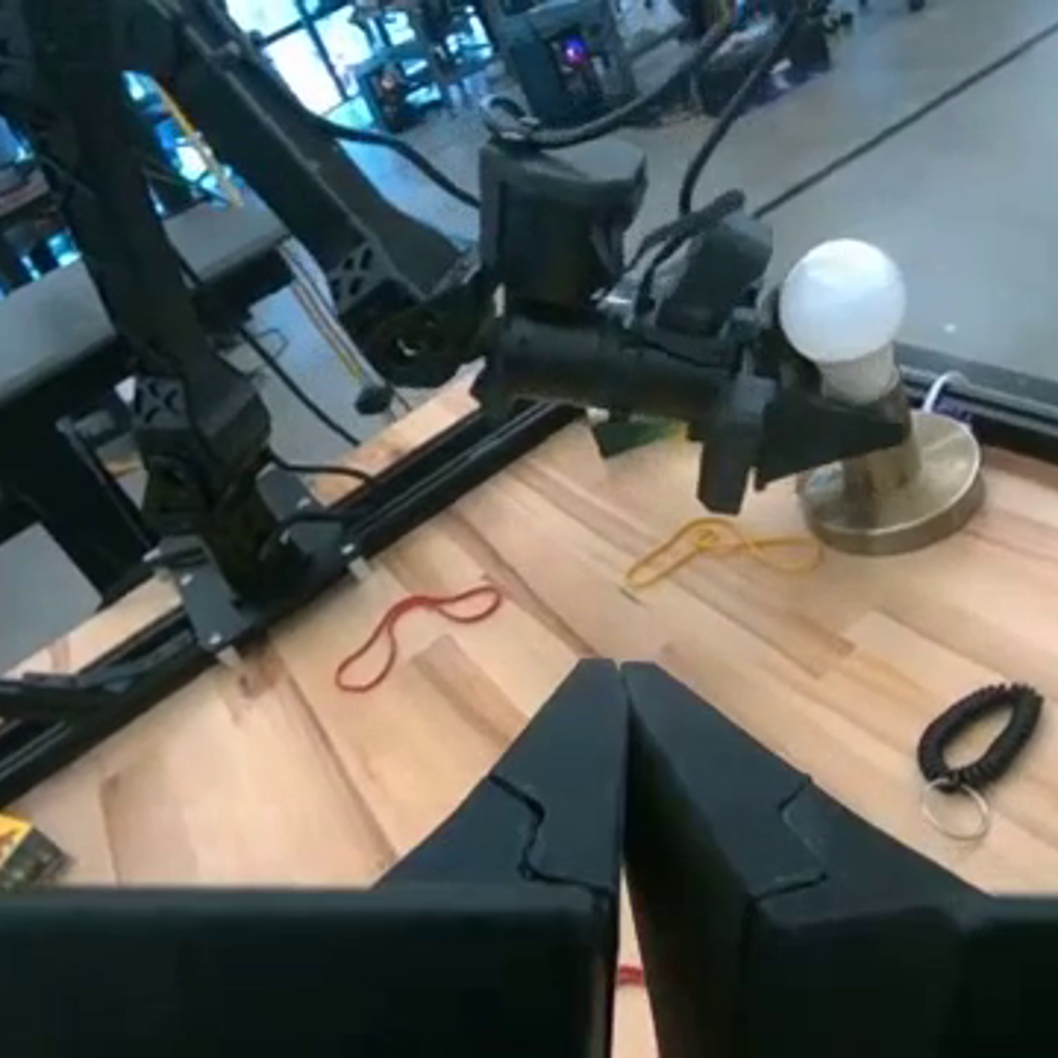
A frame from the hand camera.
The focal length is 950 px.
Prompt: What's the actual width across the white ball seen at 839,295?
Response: It measures about 57mm.

